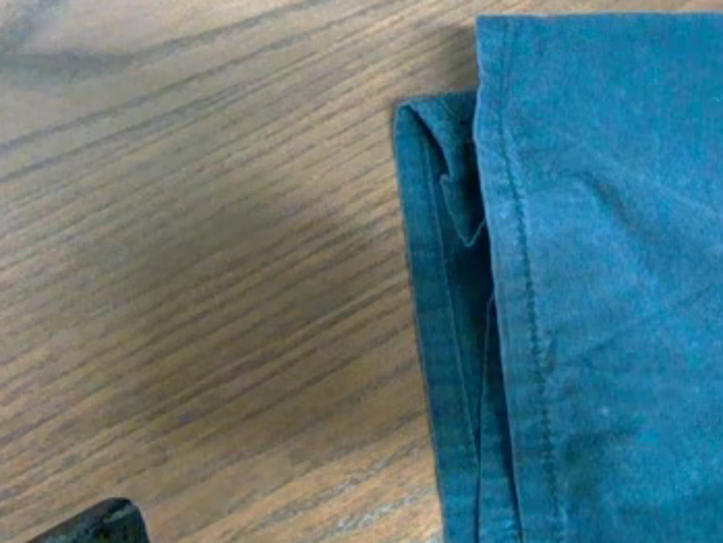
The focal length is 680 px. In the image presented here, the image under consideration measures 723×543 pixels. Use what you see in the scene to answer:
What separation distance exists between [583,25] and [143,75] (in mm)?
171

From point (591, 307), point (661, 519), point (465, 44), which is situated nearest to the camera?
point (661, 519)

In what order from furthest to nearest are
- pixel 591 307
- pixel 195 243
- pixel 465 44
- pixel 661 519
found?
pixel 465 44 > pixel 195 243 > pixel 591 307 > pixel 661 519

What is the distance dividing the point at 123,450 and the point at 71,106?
5.17 inches

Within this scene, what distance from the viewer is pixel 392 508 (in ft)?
0.696

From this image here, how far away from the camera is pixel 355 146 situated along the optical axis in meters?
0.258

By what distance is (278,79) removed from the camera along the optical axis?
27.1 centimetres

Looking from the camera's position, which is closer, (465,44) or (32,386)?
(32,386)

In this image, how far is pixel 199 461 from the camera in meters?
0.223

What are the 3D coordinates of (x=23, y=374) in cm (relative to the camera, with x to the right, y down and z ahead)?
(-10.8, 3.4, 23.7)

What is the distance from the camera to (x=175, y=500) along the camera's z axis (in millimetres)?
219

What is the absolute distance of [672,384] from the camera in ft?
0.708

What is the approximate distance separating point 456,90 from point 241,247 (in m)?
0.103

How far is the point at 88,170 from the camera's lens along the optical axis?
262mm

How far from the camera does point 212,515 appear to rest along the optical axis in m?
0.216

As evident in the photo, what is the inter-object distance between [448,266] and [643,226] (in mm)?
72

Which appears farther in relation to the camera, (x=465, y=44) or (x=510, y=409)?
(x=465, y=44)

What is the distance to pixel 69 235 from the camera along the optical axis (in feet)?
0.832

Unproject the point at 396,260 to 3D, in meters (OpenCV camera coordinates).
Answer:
(0.014, -0.004, 0.241)

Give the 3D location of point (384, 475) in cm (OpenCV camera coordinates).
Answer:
(0.8, 6.6, 21.6)

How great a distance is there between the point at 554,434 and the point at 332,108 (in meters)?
0.146

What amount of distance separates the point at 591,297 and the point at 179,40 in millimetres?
188

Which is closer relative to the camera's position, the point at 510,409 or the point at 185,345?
the point at 510,409
